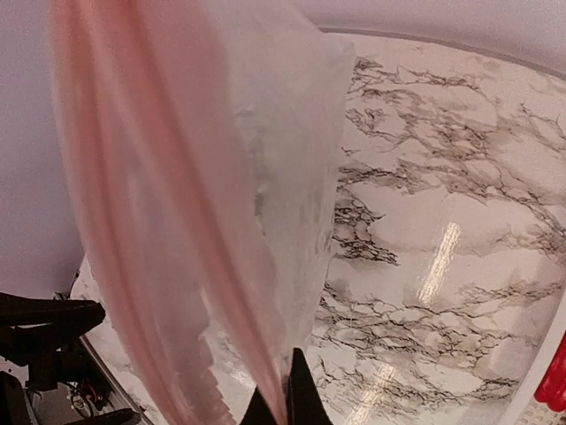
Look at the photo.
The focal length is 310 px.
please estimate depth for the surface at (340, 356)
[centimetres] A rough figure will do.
30cm.
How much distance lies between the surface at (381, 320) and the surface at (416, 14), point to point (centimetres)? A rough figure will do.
42cm.
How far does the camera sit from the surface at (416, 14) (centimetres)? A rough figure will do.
35cm.
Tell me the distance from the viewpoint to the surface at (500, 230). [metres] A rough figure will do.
0.26m.
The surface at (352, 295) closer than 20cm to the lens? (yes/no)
No.
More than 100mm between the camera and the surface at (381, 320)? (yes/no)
Yes.
